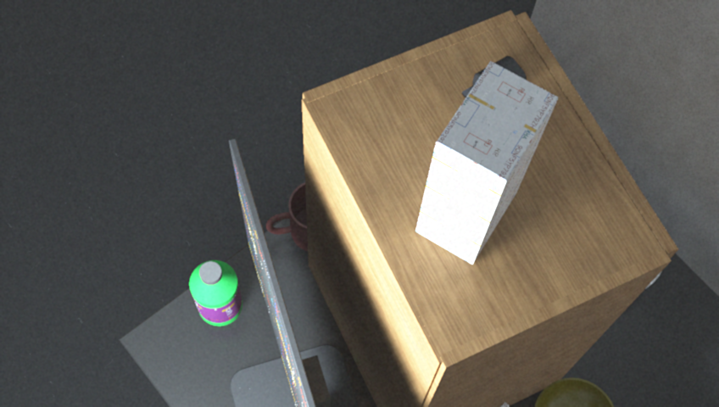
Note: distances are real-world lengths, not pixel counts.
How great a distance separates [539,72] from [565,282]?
239 millimetres

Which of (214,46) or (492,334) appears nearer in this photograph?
(492,334)

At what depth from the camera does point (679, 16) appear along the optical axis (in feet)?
4.398

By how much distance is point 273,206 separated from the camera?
250.7cm

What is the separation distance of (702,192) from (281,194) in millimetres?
1224

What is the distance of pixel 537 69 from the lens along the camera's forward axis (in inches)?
41.63

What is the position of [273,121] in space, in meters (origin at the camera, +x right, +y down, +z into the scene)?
(-0.228, -0.217, 2.605)

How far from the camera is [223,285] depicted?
1357 millimetres

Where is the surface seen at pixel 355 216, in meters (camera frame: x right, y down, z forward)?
(-0.004, 0.014, 1.015)

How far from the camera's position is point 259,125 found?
8.527ft

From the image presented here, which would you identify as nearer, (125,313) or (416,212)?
(416,212)

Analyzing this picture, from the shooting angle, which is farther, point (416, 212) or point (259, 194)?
point (259, 194)

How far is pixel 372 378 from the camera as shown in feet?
4.427

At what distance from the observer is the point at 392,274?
0.958 m

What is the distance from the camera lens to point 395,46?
271.3cm

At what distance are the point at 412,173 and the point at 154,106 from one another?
1732mm

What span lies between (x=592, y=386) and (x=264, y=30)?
5.307 feet
